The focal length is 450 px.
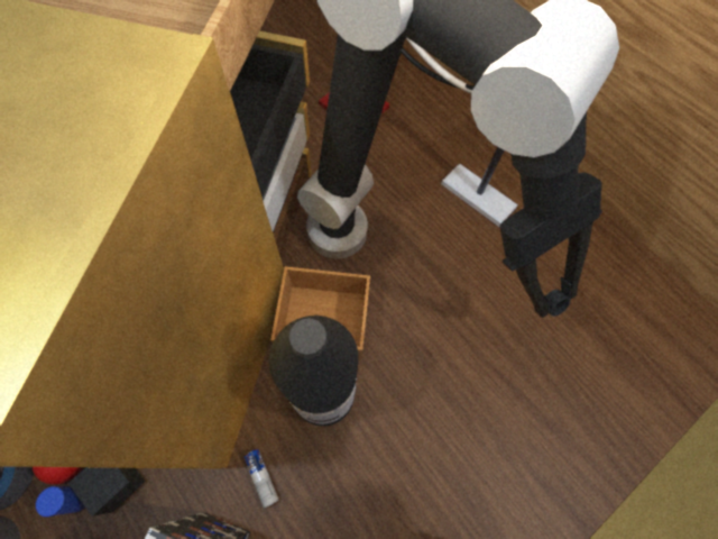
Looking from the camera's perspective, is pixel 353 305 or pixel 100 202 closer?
pixel 100 202

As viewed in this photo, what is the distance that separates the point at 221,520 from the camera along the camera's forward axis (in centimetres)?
57.7

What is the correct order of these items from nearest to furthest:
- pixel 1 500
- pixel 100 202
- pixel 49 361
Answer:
pixel 49 361 < pixel 100 202 < pixel 1 500

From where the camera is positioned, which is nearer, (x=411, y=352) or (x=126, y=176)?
(x=126, y=176)

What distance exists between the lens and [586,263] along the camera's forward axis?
75.2 cm

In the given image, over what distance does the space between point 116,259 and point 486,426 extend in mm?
549

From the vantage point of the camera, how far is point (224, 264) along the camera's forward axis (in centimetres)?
42.8

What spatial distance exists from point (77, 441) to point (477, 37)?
36.2 centimetres

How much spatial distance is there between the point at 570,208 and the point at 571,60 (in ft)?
0.476

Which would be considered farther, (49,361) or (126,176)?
(126,176)

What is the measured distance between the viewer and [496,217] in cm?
76.6

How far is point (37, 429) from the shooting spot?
22.8 cm

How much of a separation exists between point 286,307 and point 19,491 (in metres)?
0.414

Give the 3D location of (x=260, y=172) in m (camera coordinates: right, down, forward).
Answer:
(-0.117, -0.116, 0.537)

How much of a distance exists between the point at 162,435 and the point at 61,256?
0.202 metres

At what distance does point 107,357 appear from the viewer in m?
0.274

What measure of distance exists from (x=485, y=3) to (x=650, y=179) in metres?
0.534

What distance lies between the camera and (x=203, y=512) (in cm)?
58.2

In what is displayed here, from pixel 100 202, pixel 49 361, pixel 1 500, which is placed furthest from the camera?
pixel 1 500

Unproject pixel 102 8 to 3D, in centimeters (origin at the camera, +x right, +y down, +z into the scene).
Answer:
(-25.2, -25.6, 44.1)

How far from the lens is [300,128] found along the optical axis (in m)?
0.659

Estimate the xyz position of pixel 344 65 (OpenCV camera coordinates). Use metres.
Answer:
(-0.012, -0.179, 0.394)

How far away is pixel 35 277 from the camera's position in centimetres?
23.4
